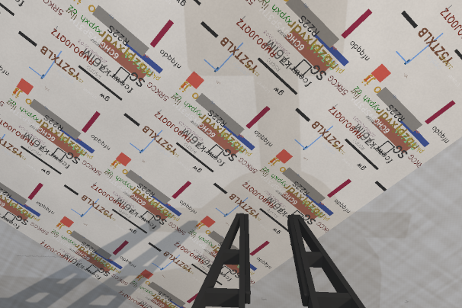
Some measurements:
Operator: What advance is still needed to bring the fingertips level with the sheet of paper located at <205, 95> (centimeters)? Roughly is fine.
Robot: Around 4 cm
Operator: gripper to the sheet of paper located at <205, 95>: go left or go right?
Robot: Left
